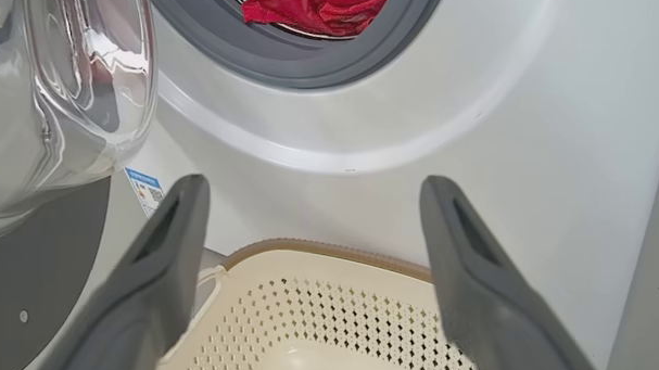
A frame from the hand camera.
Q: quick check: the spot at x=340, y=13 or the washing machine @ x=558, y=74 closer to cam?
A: The washing machine @ x=558, y=74
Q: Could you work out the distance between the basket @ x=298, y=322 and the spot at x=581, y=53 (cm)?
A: 42.3 cm
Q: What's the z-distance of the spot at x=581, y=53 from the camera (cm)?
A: 30.9 cm
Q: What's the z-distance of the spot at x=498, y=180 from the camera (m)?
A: 0.402 m
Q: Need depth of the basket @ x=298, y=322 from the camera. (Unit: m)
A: 0.618 m
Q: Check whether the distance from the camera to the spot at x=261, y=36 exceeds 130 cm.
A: No
